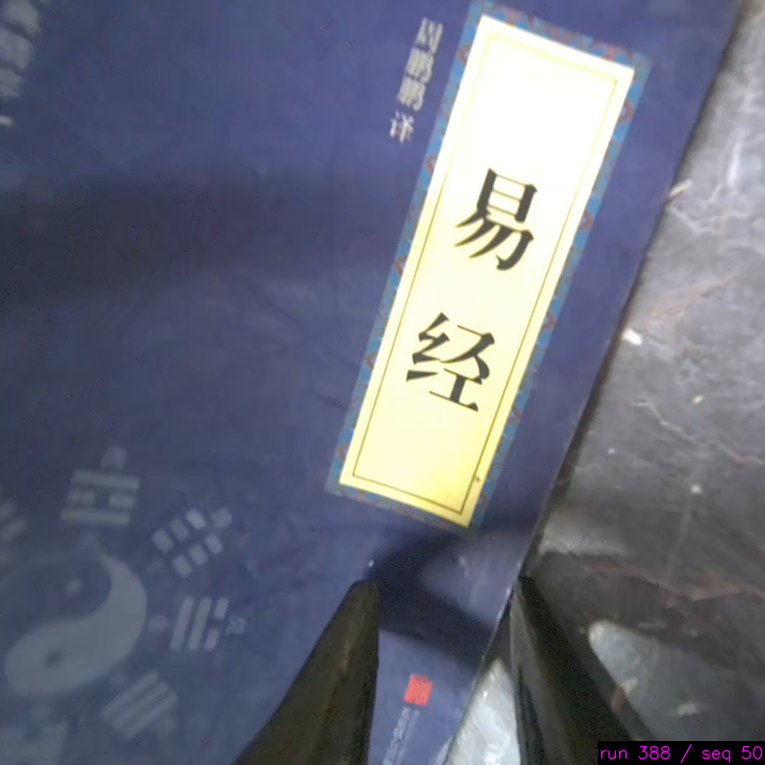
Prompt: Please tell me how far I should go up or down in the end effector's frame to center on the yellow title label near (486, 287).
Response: Up by 6.3 cm.

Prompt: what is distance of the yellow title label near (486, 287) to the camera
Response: 8.3 cm.

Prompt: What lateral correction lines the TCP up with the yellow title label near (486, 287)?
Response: Right by 0.9 cm.

